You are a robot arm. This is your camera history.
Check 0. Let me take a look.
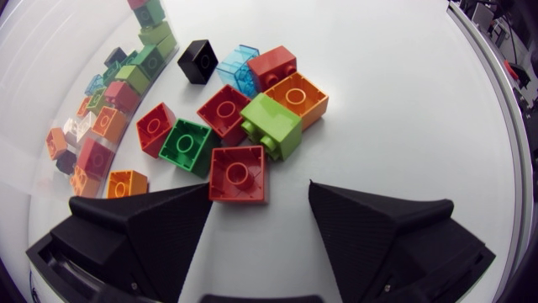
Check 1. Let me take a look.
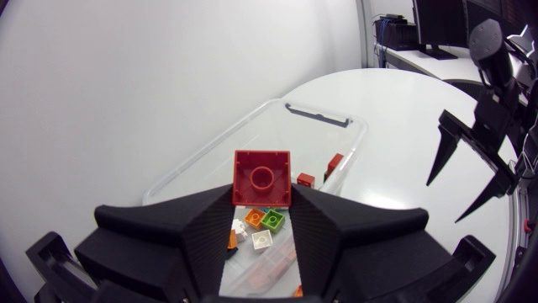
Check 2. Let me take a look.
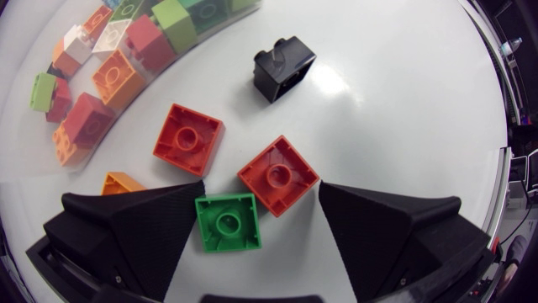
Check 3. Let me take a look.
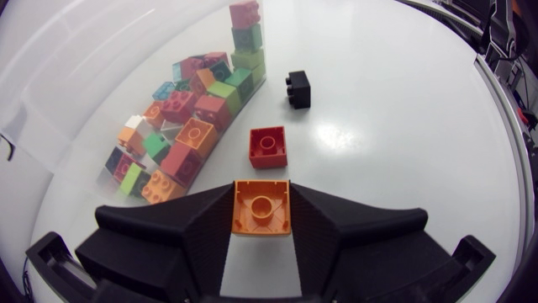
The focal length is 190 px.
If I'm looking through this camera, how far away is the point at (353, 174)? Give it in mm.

155 mm

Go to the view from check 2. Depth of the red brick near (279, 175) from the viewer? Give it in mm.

103 mm

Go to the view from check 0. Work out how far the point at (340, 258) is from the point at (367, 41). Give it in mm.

203 mm

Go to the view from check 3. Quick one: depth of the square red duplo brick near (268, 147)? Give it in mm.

174 mm

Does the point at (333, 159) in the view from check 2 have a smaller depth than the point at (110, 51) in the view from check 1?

yes

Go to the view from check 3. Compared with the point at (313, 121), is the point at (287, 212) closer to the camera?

yes

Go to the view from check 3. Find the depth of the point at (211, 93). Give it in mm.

165 mm

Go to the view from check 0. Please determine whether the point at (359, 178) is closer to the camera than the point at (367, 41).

yes

